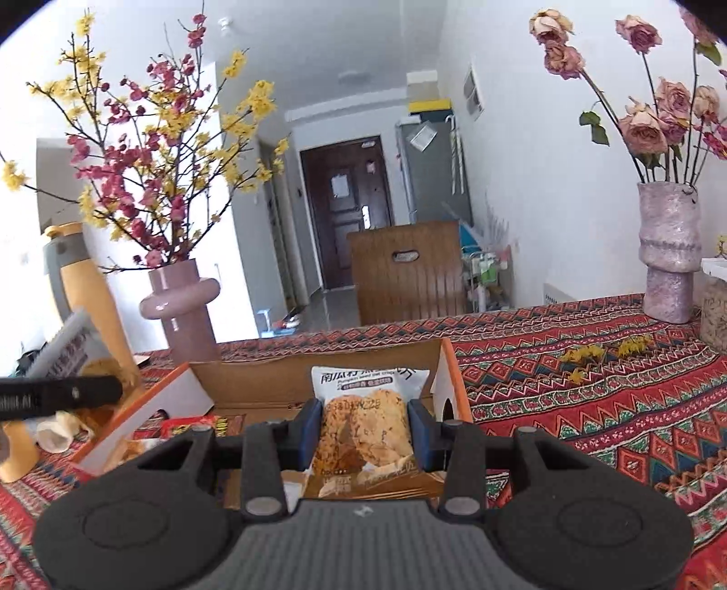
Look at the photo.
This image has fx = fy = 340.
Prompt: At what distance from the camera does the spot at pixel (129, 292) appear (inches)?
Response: It's roughly 109.6 in from the lens.

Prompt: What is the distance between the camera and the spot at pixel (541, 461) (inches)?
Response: Roughly 2.7 in.

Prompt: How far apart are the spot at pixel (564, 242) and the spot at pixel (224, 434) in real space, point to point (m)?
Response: Looks like 1.288 m.

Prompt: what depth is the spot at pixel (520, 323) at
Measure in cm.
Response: 53.8 cm, roughly.

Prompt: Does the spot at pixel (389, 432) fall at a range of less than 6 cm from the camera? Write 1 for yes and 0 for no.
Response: 0

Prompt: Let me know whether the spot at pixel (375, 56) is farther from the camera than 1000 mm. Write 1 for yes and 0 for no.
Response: 1

